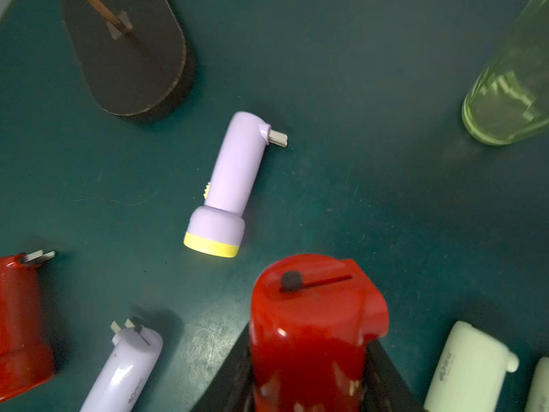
What's the depth to the red flashlight at x=312, y=314 (millimeters)?
The camera is 67 mm from the red flashlight at x=312, y=314.
Judge whether the surface at x=476, y=50 lies more than 120 mm away from the camera.
yes
Check if the surface at x=469, y=236 is closer to camera than the surface at x=255, y=107.
yes
How far back from the lens is the surface at x=176, y=178 (millimeters)?
264 mm, roughly.
Pick the farther one: the surface at x=268, y=366 or the surface at x=130, y=201.
The surface at x=130, y=201 is farther.
What's the range from the camera to the surface at x=62, y=146 (millimeters)?
The camera is 309 mm from the surface at x=62, y=146.
